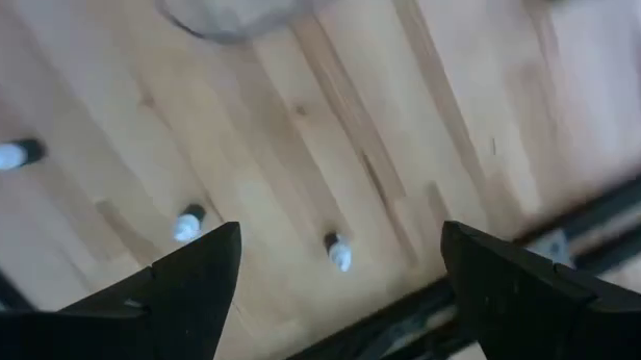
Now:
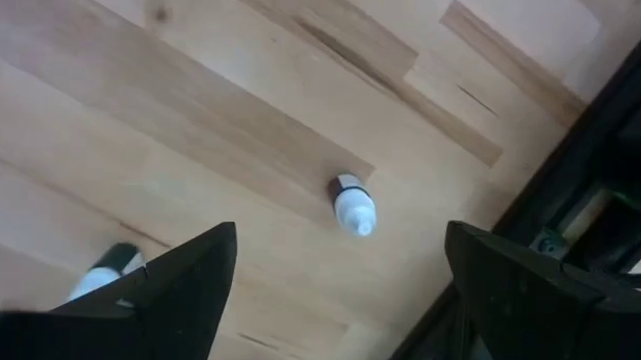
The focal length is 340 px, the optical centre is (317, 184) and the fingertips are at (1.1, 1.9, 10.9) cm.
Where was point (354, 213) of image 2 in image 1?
[342, 257]
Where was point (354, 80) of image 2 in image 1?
[370, 191]
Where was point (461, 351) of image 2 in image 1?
out of view
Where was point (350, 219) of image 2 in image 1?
[338, 259]
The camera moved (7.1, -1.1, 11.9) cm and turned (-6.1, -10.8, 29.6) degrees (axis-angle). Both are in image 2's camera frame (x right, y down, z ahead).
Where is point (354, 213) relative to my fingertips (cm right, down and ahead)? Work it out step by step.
Same point in image 1: (342, 257)
Lens distortion: small
Corrected for the turn = (342, 257) rotated by (6.1, 10.8, -29.6) degrees = (429, 185)
Disparity in x = 429 − 354 = 75 px
Pixels from centre = 429 − 317 = 112 px
Depth = (focal length × move right − pixels from centre × move ahead) ÷ disparity = (340 × 7.1 − 112 × 11.9) ÷ 75 = (2414 − 1332.8) ÷ 75 = 1081.2 ÷ 75 = 14.4 cm
Right of the camera = (x − centre x) × depth ÷ focal length = (354 − 317) × 14.4 ÷ 340 = 1.6 cm
Down from the camera = (y − centre y) × depth ÷ focal length = (213 − 184) × 14.4 ÷ 340 = 1.2 cm
Offset = (right, down, depth) − fingertips = (1.6, 1.2, 14.4) − (1.1, 1.9, 10.9) = (0.5, -0.7, 3.5) cm
Between the fingers? no
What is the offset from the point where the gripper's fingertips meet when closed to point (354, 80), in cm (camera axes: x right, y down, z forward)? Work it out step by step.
Same point in image 1: (370, 191)
Lens distortion: small
Corrected for the turn = (370, 191) rotated by (6.1, 10.8, -29.6) degrees = (423, 110)
Disparity in x = 423 − 354 = 69 px
Pixels from centre = 423 − 317 = 106 px
Depth = (focal length × move right − pixels from centre × move ahead) ÷ disparity = (340 × 7.1 − 106 × 11.9) ÷ 69 = (2414 − 1261.4) ÷ 69 = 1152.6 ÷ 69 = 16.7 cm
Right of the camera = (x − centre x) × depth ÷ focal length = (354 − 317) × 16.7 ÷ 340 = 1.8 cm
Down from the camera = (y − centre y) × depth ÷ focal length = (80 − 184) × 16.7 ÷ 340 = -5.1 cm
Offset = (right, down, depth) − fingertips = (1.8, -5.1, 16.7) − (1.1, 1.9, 10.9) = (0.7, -7.0, 5.8) cm
Between the fingers? no
